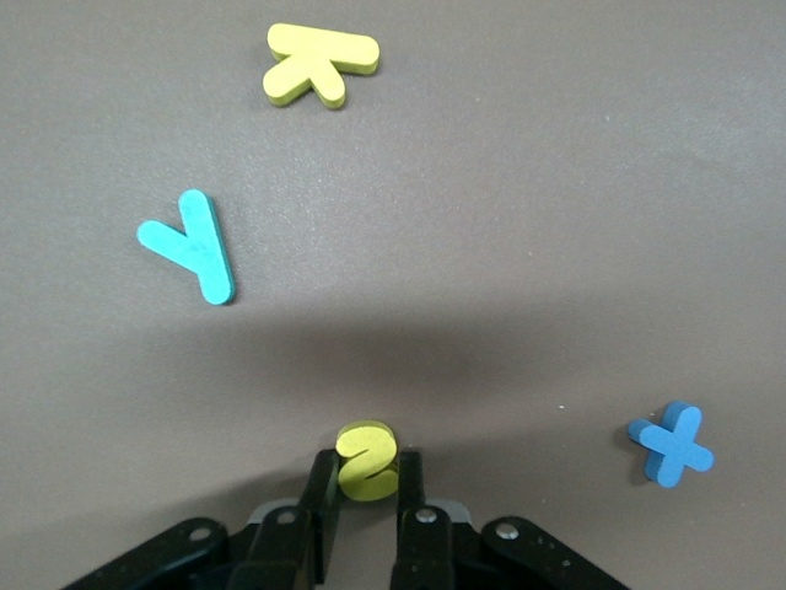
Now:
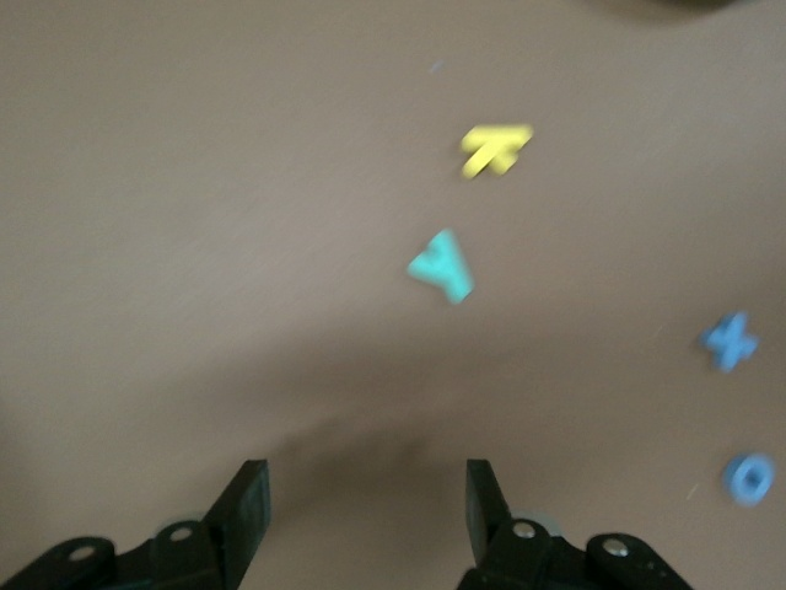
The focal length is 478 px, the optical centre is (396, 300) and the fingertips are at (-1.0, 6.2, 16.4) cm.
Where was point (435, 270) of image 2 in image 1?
[181, 248]
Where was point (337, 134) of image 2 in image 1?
out of view
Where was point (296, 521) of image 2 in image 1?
out of view
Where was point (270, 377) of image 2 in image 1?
out of view
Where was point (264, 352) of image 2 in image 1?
out of view
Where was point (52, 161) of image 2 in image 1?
out of view
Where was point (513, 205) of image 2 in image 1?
[347, 163]
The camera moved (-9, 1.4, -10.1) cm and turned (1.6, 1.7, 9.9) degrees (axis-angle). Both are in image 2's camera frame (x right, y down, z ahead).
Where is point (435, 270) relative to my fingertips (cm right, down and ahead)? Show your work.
Match in image 1: (181, 248)
Lens distortion: small
Without the rotation = (181, 248) rotated by (-1.6, -1.7, -9.9) degrees = (159, 300)
Parallax in x = 159 - 435 = -276 px
Pixels from centre = 159 - 396 = -237 px
Depth = (focal length * move right - pixels from centre * move ahead) / parallax = (478 * (-9) - (-237) * (-10.1)) / (-276) = (-4302 - 2393.7) / (-276) = -6695.7 / (-276) = 24.3 cm
Right of the camera = (x - centre x) * depth / focal length = (435 - 396) * 24.3 / 478 = 2.0 cm
Down from the camera = (y - centre y) * depth / focal length = (270 - 300) * 24.3 / 478 = -1.5 cm
Offset = (right, down, depth) - fingertips = (2.0, -1.5, 24.3) - (-1.0, 6.2, 16.4) = (3.0, -7.7, 7.9) cm
Between the fingers? no
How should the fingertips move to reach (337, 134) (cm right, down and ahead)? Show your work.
Match in image 1: out of view, so can't triangulate
Depth ≈ 23.9 cm
Right of the camera = (x - centre x) * depth / focal length = (337 - 396) * 23.9 / 478 = -2.9 cm
Down from the camera = (y - centre y) * depth / focal length = (134 - 300) * 23.9 / 478 = -8.3 cm
Offset = (right, down, depth) - fingertips = (-2.9, -8.3, 23.9) - (-1.0, 6.2, 16.4) = (-1.9, -14.5, 7.5) cm
Between the fingers? no
